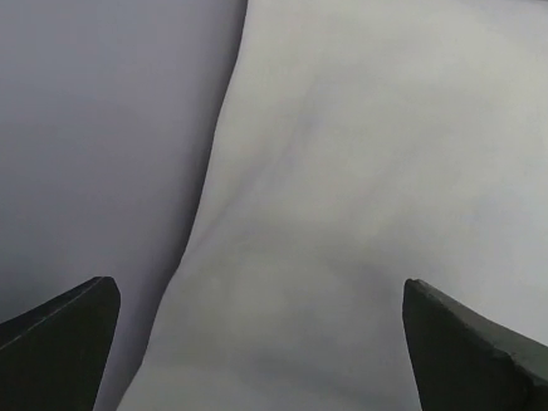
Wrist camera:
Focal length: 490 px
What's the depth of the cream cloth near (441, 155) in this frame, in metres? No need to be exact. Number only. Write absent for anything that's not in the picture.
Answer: 0.19
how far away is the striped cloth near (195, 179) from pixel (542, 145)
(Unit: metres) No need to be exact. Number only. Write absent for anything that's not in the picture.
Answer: absent
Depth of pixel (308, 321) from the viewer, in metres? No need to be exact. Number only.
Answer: 0.20
